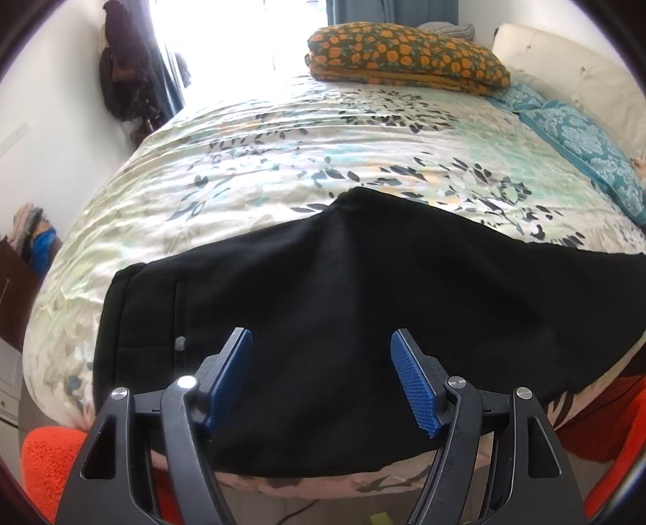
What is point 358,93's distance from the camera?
715mm

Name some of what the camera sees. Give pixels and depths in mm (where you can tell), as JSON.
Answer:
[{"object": "bed", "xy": [283, 154], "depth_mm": 411}, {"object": "orange-flowered folded blanket", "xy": [404, 57]}, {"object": "orange rug", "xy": [45, 456]}]

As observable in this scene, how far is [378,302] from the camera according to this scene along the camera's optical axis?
19.5 cm

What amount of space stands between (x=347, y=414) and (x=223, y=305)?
0.122 m

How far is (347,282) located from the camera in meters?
0.202

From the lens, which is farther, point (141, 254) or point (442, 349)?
point (141, 254)

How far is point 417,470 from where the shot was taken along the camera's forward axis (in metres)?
0.127

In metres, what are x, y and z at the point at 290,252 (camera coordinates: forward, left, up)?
(0.220, 0.027, 0.013)

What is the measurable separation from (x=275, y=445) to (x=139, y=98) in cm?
259.2

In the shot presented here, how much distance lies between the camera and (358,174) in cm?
35.2

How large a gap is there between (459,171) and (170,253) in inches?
18.24

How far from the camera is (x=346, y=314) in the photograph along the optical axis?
7.30 inches

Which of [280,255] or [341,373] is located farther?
[280,255]

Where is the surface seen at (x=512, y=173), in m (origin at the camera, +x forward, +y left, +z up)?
(0.372, -0.397, 0.194)

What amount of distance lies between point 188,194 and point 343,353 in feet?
1.190

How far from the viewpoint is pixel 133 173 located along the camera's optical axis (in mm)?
475

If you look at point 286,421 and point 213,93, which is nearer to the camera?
point 286,421

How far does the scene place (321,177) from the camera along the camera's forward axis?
0.351 metres
